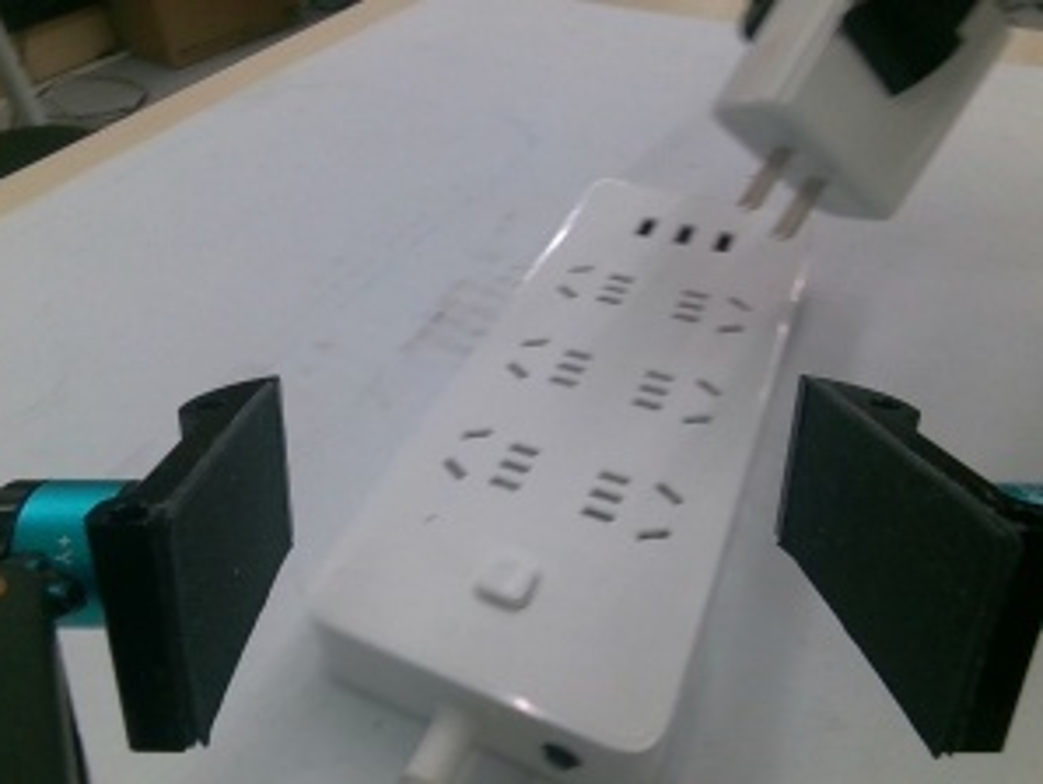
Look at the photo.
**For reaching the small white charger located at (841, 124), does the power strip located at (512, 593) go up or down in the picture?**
up

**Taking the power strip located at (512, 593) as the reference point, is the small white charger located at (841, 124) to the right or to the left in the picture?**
right

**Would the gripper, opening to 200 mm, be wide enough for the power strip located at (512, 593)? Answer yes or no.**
yes

